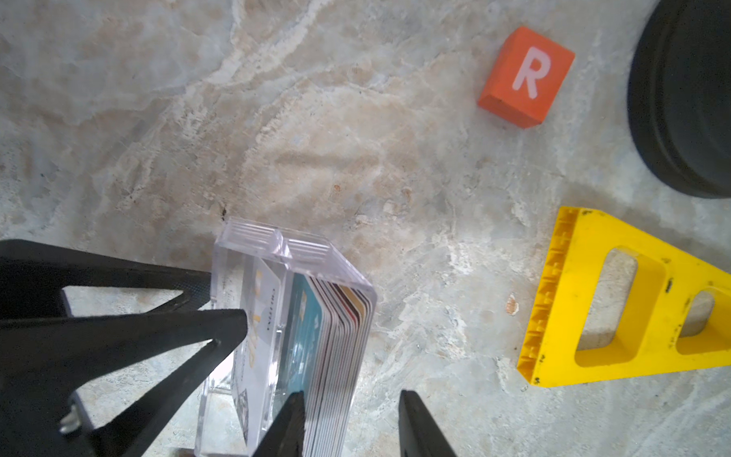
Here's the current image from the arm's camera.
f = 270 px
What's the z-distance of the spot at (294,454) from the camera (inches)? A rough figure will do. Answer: The camera is separated from the spot at (294,454) by 3 inches.
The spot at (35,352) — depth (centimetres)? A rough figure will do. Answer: Looking through the camera, the spot at (35,352) is about 6 centimetres away.
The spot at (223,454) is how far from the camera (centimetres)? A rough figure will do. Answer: Relative to the camera, the spot at (223,454) sits at a depth of 17 centimetres.
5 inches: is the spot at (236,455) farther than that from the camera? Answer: yes
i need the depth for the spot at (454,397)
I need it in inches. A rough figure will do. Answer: The distance between the lens and the spot at (454,397) is 7 inches.
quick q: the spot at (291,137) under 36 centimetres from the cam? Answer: yes
